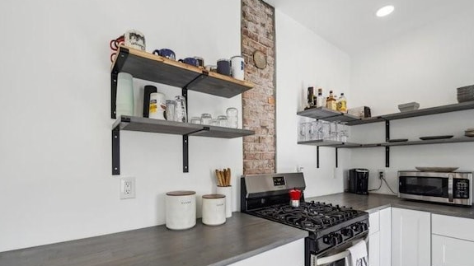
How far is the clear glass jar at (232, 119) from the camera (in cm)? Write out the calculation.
Opposite edges: (232, 107), (232, 127)
True span ~ 14.8 cm
Span in the image = 127 - 107 = 20 px
Focal length ~ 230 px
Distance from the camera = focal length * true span / span in the image = 230 * 14.8 / 20 = 170.2 cm
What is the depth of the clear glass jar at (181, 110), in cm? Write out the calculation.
Opposite edges: (181, 95), (181, 121)
True span ~ 16.0 cm
Span in the image = 121 - 95 = 26 px
Distance from the camera = focal length * true span / span in the image = 230 * 16.0 / 26 = 141.5 cm
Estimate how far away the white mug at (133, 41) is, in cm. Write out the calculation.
Opposite edges: (124, 40), (145, 40)
True span ~ 10.6 cm
Span in the image = 145 - 124 = 21 px
Distance from the camera = focal length * true span / span in the image = 230 * 10.6 / 21 = 116.1 cm
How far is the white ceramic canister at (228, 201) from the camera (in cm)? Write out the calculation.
Opposite edges: (225, 186), (226, 218)
True span ~ 22.0 cm
Span in the image = sqrt((226 - 225)**2 + (218 - 186)**2) = 32 px
Distance from the camera = focal length * true span / span in the image = 230 * 22.0 / 32 = 158.1 cm
